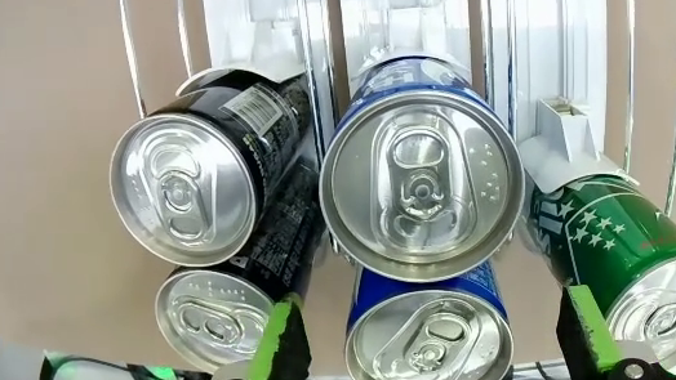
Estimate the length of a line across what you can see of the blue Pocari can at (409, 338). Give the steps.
Real span ≈ 4.8 cm
Edge pixels: (346, 342), (510, 333)
Span in the image = √((510 - 346)² + (342 - 333)²) = 164 px
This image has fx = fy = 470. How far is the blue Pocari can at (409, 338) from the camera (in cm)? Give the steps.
Depth = focal length · real span / span in the image = 470 · 4.8 / 164 = 13.8 cm
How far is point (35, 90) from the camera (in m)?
0.245
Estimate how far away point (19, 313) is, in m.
0.319
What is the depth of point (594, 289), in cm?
14.1
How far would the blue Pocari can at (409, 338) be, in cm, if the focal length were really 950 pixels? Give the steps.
Depth = focal length · real span / span in the image = 950 · 4.8 / 164 = 27.8 cm
